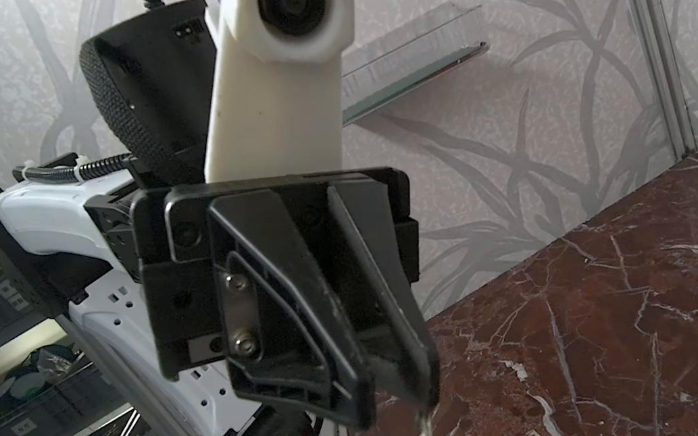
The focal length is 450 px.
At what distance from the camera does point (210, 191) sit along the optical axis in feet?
0.515

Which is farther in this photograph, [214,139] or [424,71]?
[424,71]

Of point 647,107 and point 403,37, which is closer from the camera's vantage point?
point 403,37

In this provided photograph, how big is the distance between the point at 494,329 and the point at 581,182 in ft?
1.146

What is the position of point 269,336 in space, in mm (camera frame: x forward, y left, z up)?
(153, 24, -36)

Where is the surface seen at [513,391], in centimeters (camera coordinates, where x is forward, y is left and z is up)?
(50.4, -19.5, -19.2)

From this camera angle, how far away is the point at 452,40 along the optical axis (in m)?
0.639

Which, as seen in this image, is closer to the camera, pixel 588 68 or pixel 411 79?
pixel 411 79

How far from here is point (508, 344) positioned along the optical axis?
0.577 metres

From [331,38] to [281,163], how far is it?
0.049 m

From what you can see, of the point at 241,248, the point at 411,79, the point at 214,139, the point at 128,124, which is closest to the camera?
the point at 241,248

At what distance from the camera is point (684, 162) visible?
27.74 inches

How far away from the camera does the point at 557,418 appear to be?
43.8 centimetres

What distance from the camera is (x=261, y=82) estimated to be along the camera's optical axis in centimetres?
16.4

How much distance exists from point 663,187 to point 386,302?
75.5 centimetres

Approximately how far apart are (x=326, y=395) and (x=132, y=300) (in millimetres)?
400

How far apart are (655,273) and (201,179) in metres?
0.556

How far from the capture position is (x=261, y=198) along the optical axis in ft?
0.493

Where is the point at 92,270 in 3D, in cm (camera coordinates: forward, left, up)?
(45.8, 22.6, -4.6)

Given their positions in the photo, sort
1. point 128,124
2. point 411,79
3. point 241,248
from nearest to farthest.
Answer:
point 241,248 < point 128,124 < point 411,79

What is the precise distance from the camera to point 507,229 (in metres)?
0.799

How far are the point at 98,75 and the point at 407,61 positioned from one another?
0.482m

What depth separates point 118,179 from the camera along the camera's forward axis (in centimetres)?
38.5
